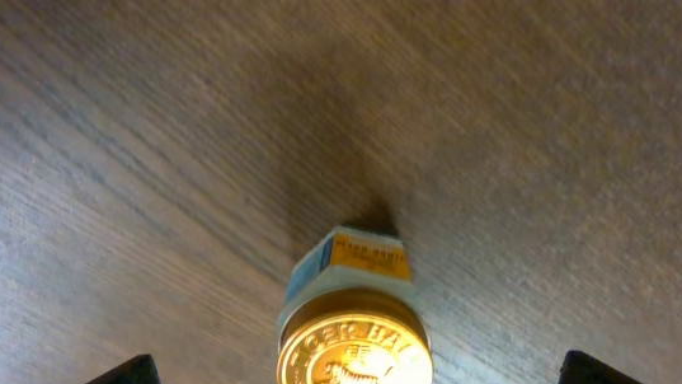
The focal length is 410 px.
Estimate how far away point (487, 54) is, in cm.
12.3
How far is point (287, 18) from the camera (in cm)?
11.9
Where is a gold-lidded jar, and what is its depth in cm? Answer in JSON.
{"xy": [354, 361], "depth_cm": 9.9}
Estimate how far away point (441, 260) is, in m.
0.148
